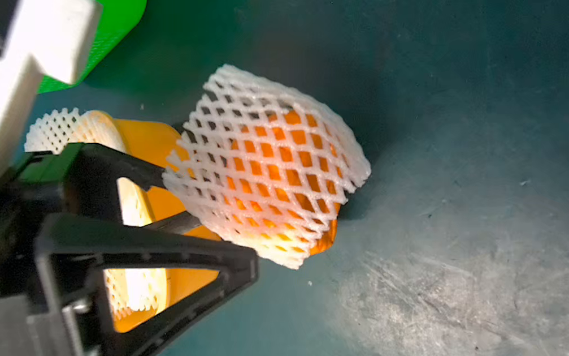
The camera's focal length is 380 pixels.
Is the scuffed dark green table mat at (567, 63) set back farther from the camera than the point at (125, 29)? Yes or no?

no

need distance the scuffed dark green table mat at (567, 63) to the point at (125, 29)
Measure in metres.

0.33

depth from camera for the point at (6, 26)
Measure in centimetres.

13

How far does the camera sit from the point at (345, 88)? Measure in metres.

0.23

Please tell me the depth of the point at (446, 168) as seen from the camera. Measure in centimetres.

19

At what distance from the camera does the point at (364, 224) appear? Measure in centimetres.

23

